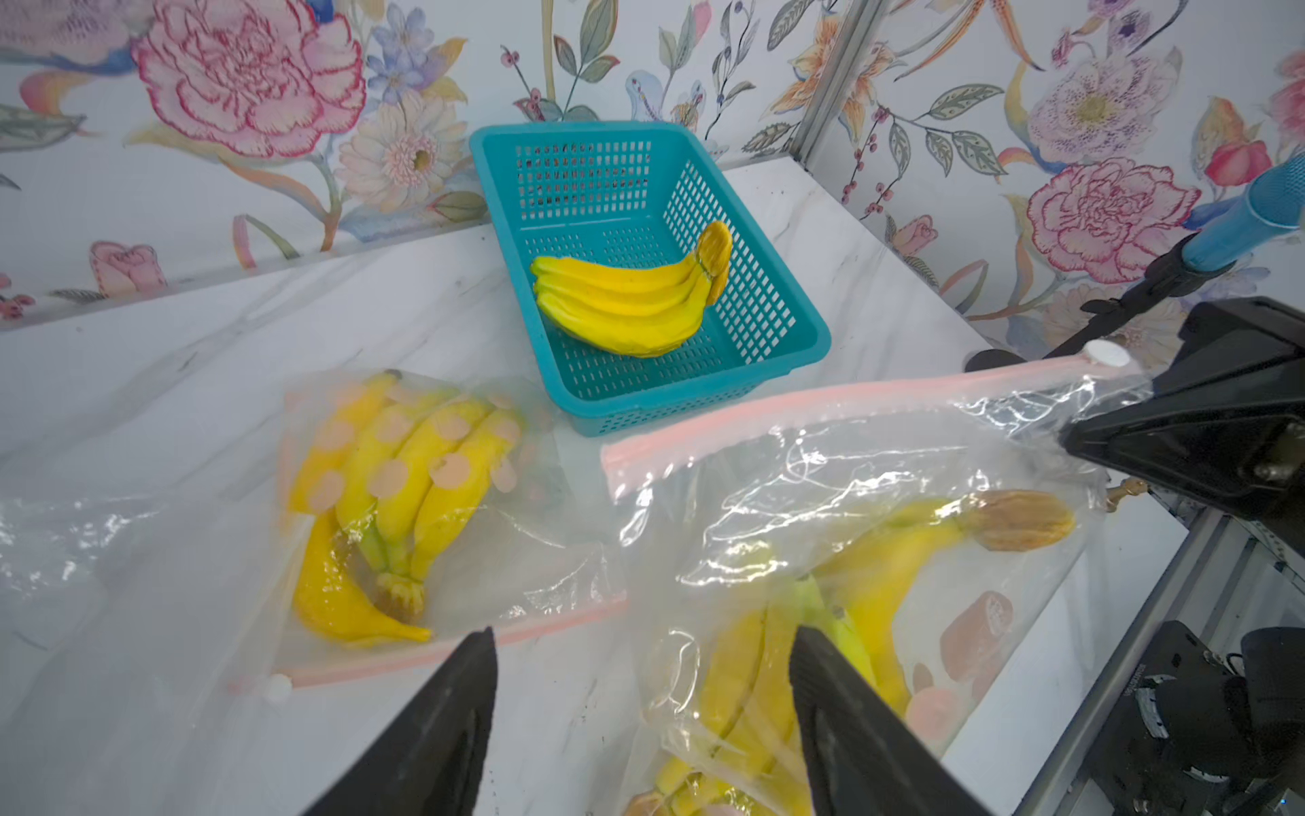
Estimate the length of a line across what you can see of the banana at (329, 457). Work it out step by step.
Real span ~ 10.7 cm
Edge pixels: (299, 512), (377, 374)
Span in pixels = sqrt((377 - 299)**2 + (512 - 374)**2) = 159 px
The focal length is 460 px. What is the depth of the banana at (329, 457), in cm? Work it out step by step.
Distance from the camera = focal length * real span / span in pixels = 460 * 10.7 / 159 = 31.0 cm
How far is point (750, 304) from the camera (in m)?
0.490
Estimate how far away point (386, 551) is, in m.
0.285
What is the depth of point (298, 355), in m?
0.418
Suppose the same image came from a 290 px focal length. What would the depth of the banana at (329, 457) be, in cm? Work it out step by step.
Distance from the camera = focal length * real span / span in pixels = 290 * 10.7 / 159 = 19.5 cm
